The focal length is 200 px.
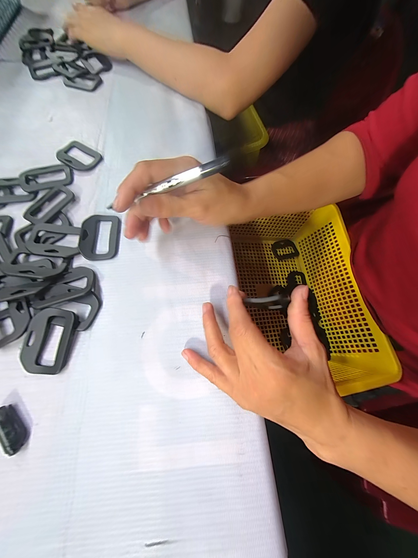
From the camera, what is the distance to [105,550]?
14.7cm

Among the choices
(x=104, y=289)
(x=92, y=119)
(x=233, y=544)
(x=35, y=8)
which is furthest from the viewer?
(x=35, y=8)

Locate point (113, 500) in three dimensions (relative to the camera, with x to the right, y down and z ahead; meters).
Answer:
(-0.076, 0.177, 0.158)

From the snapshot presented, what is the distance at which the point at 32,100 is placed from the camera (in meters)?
0.322

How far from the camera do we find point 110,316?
0.208 meters

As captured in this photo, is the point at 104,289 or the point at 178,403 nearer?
the point at 178,403

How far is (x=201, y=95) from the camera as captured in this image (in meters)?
0.307

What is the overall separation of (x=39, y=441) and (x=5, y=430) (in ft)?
0.094

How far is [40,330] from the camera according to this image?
0.637 ft

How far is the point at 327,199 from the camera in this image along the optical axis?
266mm

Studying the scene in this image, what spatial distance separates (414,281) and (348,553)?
61.1 centimetres

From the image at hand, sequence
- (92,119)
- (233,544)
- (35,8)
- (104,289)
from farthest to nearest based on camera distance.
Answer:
1. (35,8)
2. (92,119)
3. (104,289)
4. (233,544)

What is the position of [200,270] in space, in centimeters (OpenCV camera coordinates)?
(-1.0, -1.0, 22.6)

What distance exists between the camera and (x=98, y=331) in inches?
7.97

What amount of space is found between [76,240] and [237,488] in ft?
0.964

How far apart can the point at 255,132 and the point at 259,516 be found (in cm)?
69.3

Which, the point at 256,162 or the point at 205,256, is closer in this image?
the point at 205,256

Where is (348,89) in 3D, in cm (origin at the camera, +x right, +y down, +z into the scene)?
(35.1, -47.5, 49.4)

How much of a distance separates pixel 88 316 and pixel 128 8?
2.205ft

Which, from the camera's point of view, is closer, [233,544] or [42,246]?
[233,544]

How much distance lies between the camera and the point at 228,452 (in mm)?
167

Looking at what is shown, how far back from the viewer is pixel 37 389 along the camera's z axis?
18.3cm

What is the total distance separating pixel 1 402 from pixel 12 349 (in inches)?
1.79
